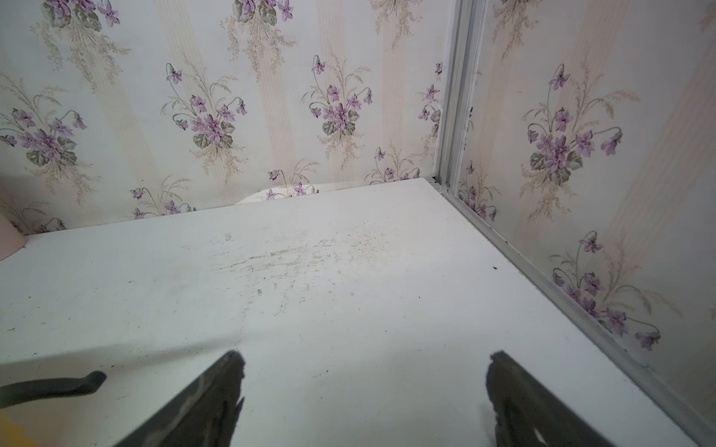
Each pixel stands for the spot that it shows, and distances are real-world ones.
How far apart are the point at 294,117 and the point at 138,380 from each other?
387mm

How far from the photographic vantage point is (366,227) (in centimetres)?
37.7

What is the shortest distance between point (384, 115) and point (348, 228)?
23.7 centimetres

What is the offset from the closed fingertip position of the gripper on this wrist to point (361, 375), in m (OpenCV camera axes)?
(0.000, 0.067, 0.112)

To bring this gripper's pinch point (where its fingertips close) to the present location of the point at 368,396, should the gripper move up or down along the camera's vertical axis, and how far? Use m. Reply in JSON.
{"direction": "down", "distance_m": 0.076}

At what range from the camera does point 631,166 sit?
24.5 cm

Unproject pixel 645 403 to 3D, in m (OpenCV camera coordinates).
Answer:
(0.208, 0.124, 0.182)

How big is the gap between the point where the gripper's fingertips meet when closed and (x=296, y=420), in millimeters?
131

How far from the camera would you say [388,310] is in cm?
25.6

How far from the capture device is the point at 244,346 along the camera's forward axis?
0.232 m

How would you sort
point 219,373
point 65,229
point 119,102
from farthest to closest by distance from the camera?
point 65,229 > point 119,102 > point 219,373

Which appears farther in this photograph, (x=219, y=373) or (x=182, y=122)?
(x=182, y=122)

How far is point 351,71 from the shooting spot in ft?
1.434

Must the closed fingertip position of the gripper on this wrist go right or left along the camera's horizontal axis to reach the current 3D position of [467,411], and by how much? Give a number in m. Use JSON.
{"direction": "right", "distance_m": 0.078}

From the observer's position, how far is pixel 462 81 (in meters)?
0.468

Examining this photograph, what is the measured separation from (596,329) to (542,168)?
0.627ft

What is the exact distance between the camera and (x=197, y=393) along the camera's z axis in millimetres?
76

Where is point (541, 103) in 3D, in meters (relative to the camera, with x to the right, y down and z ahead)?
(0.238, -0.146, 0.329)

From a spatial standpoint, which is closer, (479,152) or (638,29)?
(638,29)

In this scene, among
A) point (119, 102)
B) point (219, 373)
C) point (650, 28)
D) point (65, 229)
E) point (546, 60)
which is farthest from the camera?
point (65, 229)

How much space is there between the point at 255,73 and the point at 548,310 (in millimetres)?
494

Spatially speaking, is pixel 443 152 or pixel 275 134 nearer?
pixel 275 134

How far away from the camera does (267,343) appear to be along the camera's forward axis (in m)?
0.233

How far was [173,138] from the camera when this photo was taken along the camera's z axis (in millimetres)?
416

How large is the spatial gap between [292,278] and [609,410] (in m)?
0.292

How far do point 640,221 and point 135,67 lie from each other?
0.648m

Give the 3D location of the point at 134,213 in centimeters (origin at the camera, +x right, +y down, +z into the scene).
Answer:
(-40.8, -1.4, 45.2)
